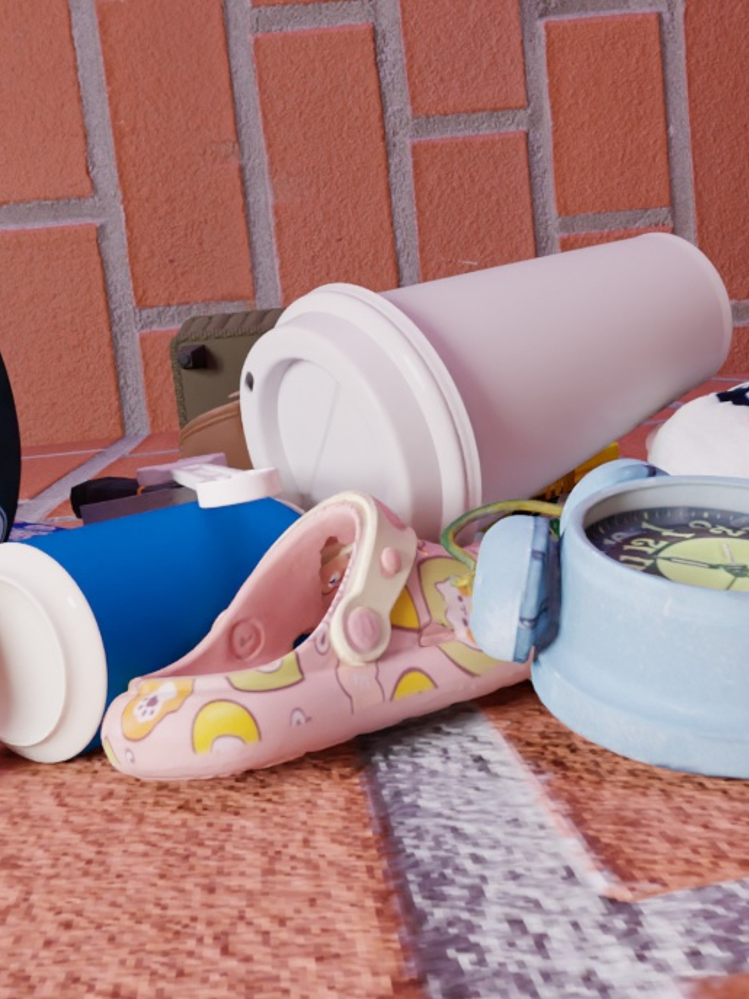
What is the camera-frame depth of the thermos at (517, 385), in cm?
60.9
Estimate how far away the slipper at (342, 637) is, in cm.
47.5
